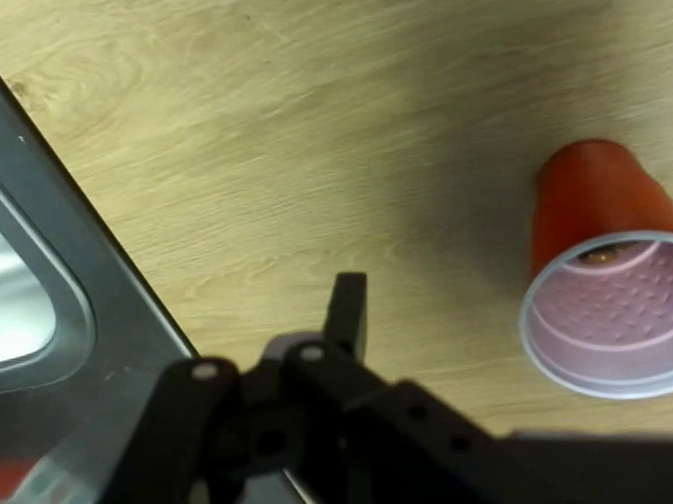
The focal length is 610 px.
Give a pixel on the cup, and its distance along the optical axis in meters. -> [601, 193], 0.266m
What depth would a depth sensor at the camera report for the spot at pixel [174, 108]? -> 0.378m
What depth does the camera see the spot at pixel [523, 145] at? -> 0.346m
